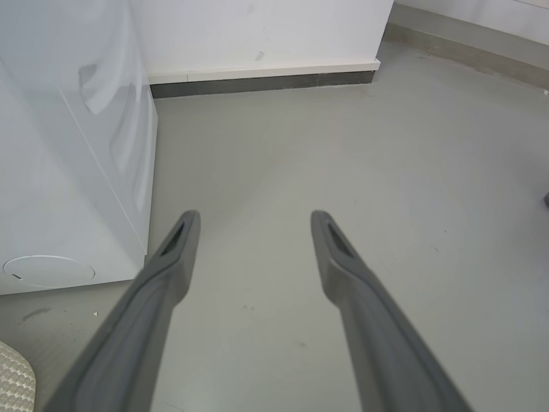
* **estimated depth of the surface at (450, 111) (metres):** 0.88
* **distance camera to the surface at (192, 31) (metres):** 0.72
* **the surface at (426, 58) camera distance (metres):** 1.10
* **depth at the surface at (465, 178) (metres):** 0.70
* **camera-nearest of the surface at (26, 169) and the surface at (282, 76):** surface at (26, 169)
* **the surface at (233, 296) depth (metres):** 0.47
